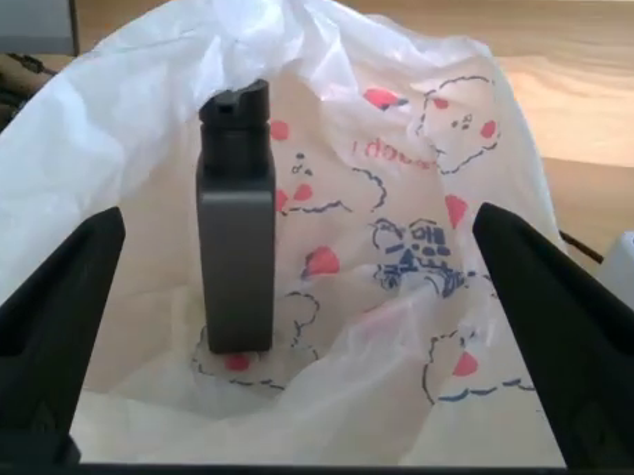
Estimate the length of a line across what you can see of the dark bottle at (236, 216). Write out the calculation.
Actual size ≈ 3.3 cm
Edges: (198, 216), (274, 216)
Size in pixels = 274 - 198 = 76 px
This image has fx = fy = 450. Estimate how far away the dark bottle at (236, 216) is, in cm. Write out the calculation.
Depth = focal length · actual size / size in pixels = 450 · 3.3 / 76 = 19.5 cm
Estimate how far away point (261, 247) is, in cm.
20.6
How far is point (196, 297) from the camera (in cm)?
26.2
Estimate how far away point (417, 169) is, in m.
0.307
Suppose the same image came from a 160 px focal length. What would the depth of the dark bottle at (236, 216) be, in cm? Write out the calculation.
Depth = focal length · actual size / size in pixels = 160 · 3.3 / 76 = 6.9 cm
